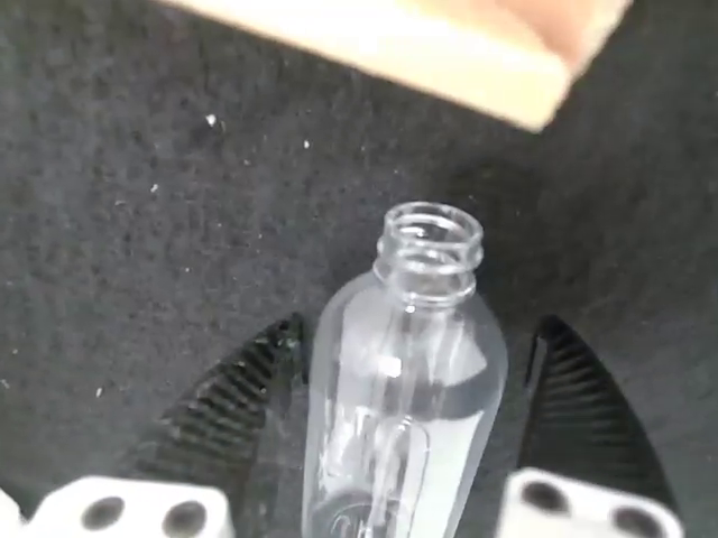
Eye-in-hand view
**Need depth of pixel x=199, y=280 from the camera. (Unit: cm) Return JSON.**
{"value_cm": 12.6}

**Does the gap between the lens and pixel x=89, y=70 exceed 4 cm? Return JSON.**
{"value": true}

**In this picture, how far from the camera is pixel x=592, y=179? (Unit: cm) Return JSON.**
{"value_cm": 10.5}

**Estimate the distance that separates pixel x=89, y=70 and pixel x=592, y=179. (Unit: cm) Return JSON.**
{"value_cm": 10.4}

**Can you tell how much farther the camera is from pixel x=670, y=380 than from pixel x=286, y=89? (Unit: cm) Return JSON.**
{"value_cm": 3.0}

**What's the depth of pixel x=140, y=151 in this frame? (Unit: cm) Return JSON.**
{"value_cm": 11.0}

**How far away from the viewer does pixel x=689, y=91 sit? (Unit: cm) Return JSON.**
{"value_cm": 9.5}

